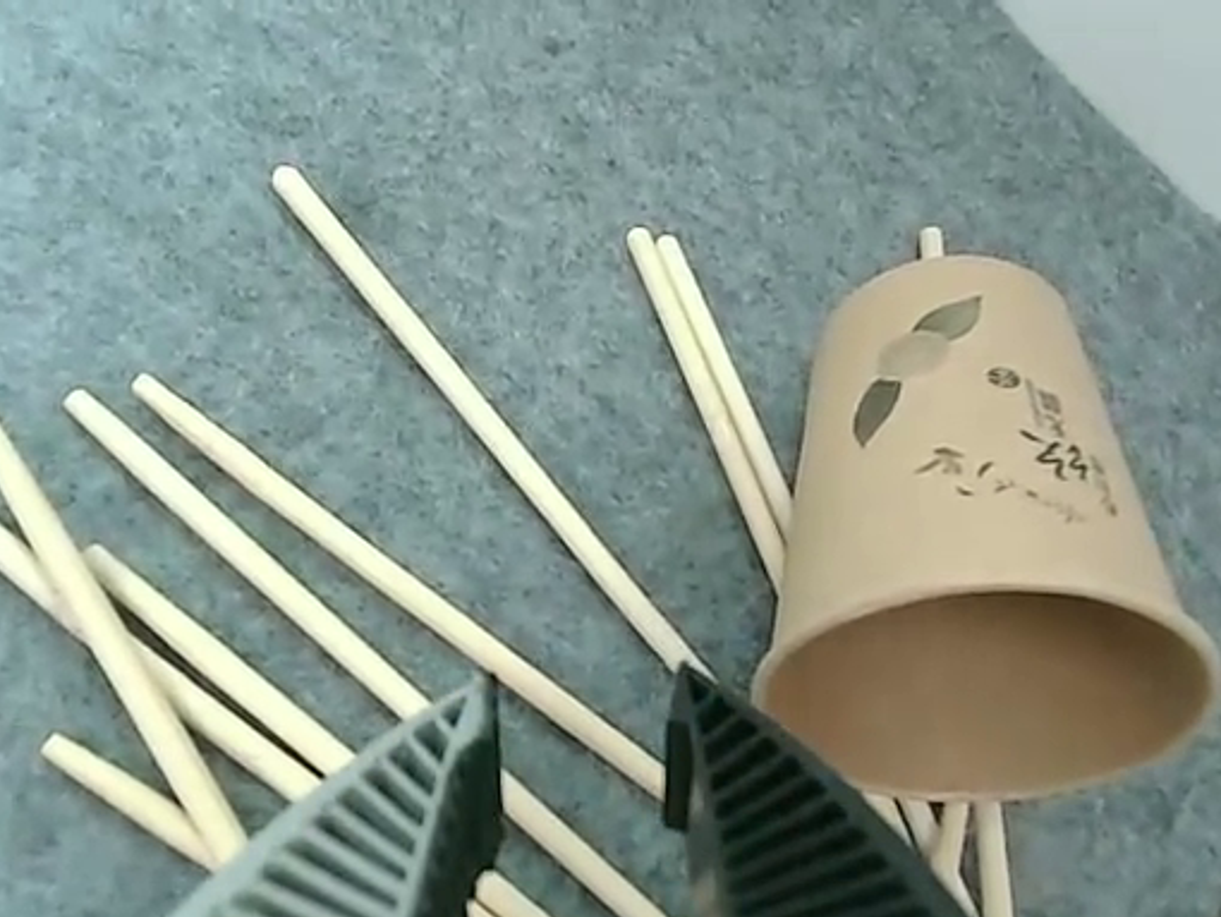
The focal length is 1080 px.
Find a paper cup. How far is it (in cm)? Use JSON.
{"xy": [975, 578], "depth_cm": 15.1}
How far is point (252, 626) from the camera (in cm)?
18.2
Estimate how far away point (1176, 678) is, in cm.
17.7
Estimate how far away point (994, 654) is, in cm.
21.1
